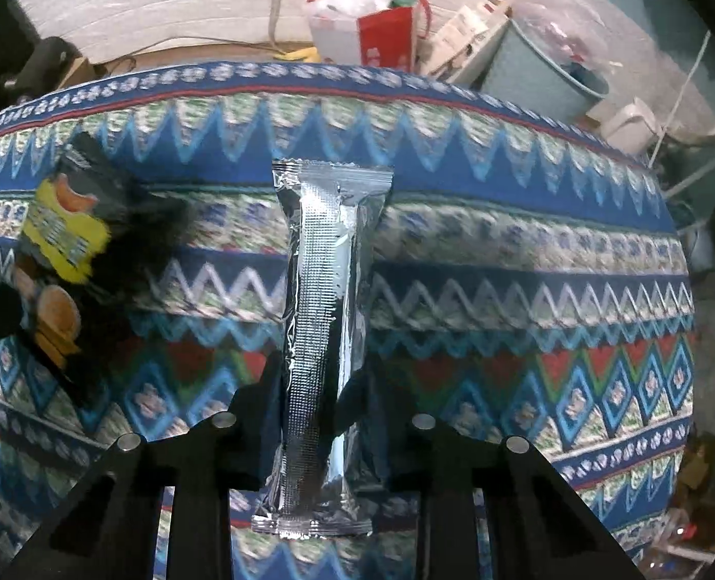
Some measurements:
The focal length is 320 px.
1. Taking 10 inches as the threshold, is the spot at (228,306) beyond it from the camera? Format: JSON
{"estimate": false}
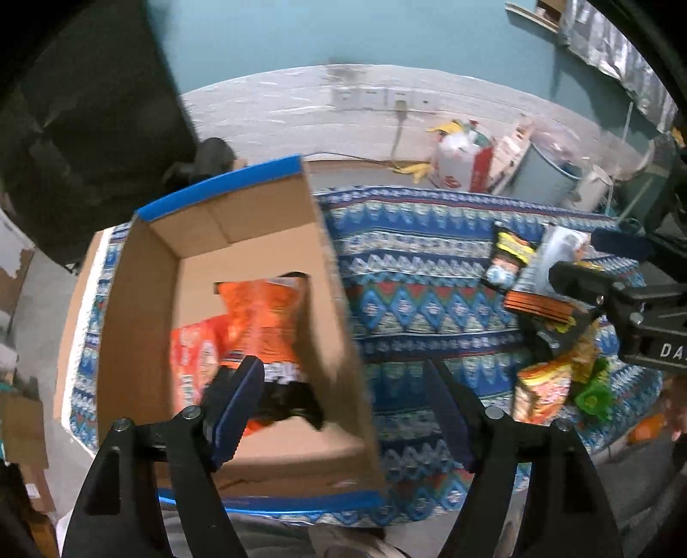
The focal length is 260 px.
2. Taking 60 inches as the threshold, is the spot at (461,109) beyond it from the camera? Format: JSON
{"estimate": false}
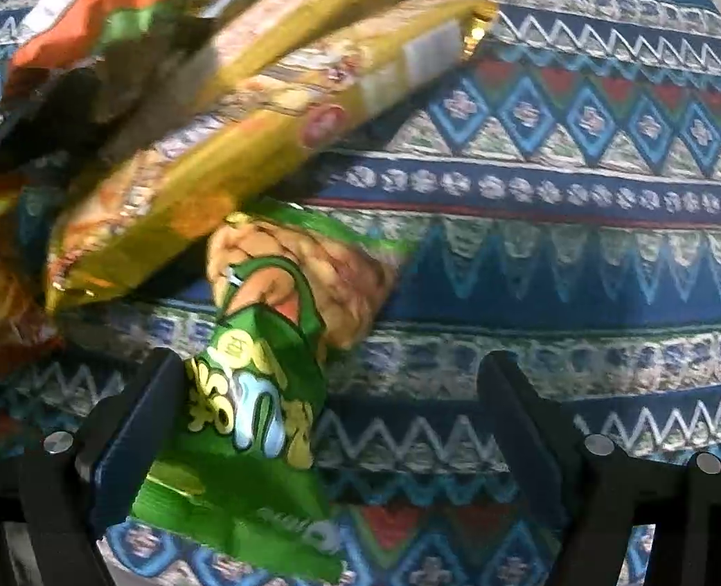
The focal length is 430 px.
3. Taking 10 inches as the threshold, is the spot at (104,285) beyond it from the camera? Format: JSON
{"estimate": false}
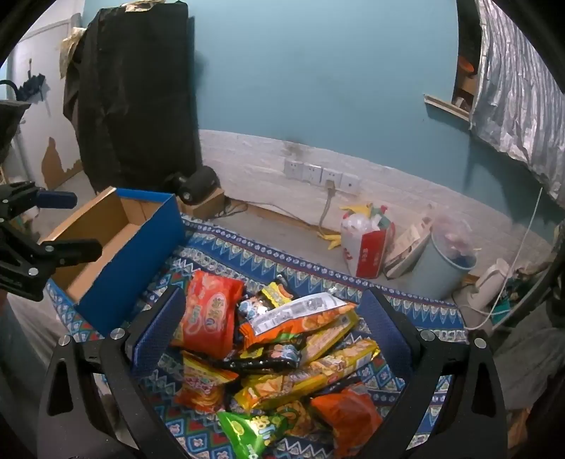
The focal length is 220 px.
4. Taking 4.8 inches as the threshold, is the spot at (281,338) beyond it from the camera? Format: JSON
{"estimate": true}
